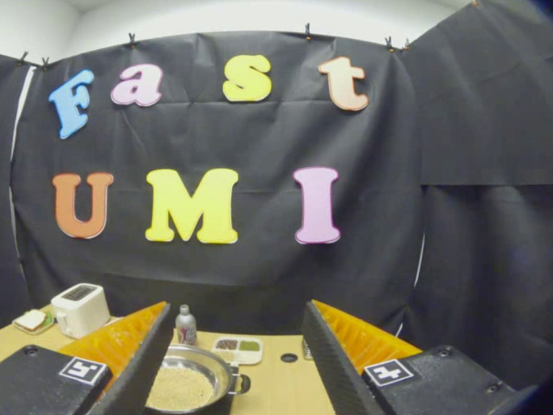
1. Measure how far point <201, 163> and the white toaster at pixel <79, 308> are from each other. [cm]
76.1 cm
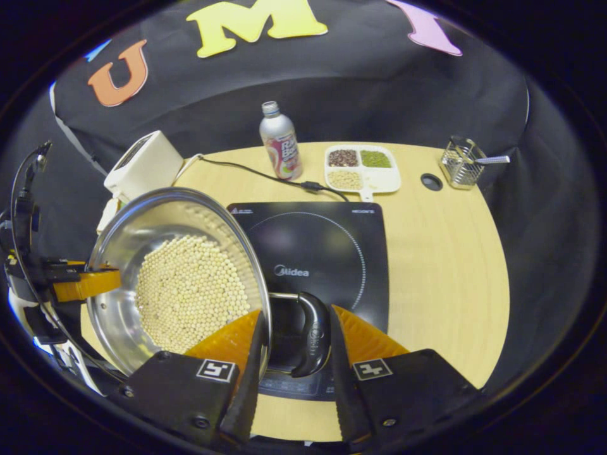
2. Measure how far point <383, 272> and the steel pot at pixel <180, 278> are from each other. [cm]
26.1 cm
